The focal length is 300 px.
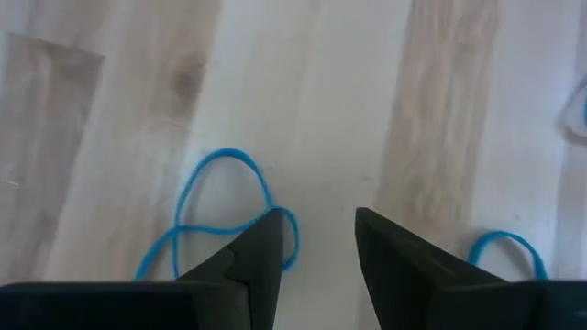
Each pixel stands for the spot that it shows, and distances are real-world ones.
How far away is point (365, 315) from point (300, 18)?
140 millimetres

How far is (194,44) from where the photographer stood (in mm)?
133

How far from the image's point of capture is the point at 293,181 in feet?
0.44

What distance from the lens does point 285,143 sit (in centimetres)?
13.4

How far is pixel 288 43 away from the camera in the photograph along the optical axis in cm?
13.8

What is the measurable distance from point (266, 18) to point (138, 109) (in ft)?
0.23

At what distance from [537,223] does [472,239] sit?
36 mm

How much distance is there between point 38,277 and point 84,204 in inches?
1.30

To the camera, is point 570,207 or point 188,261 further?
point 570,207

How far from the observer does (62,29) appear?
127mm

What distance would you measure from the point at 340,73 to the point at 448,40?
0.195ft

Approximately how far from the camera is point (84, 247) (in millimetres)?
121

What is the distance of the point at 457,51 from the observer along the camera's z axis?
14.7cm

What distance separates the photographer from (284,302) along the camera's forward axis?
128 millimetres

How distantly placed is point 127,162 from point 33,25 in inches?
2.82

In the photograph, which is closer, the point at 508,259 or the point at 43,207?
the point at 43,207

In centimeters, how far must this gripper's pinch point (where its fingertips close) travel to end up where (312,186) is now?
2.6

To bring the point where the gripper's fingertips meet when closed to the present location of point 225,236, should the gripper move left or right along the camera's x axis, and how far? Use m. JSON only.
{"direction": "left", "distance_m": 0.040}

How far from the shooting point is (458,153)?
143mm

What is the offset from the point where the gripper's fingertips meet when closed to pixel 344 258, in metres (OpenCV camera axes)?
(0.012, 0.022, 0.023)

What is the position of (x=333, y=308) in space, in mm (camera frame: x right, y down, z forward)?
(17, 62, 130)

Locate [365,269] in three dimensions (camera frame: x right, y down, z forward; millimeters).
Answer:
(23, 33, 95)

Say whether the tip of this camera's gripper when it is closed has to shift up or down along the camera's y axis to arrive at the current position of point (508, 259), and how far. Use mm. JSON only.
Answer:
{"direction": "down", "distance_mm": 25}

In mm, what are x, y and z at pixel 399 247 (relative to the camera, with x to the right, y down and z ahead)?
(26, 20, 73)
